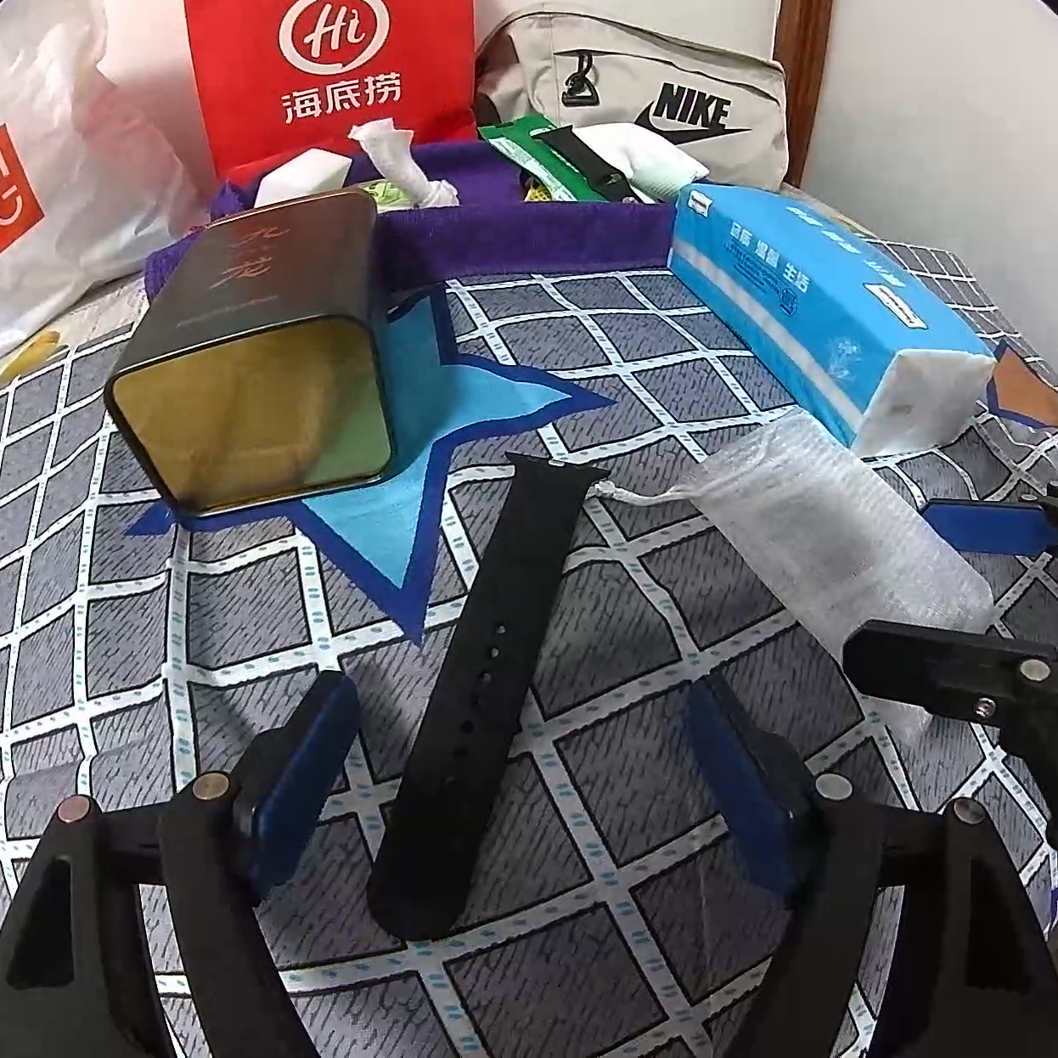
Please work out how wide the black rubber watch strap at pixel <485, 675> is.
about 0.021 metres
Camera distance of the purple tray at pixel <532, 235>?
about 0.225 metres
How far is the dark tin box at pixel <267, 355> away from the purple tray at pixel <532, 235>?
about 0.168 metres
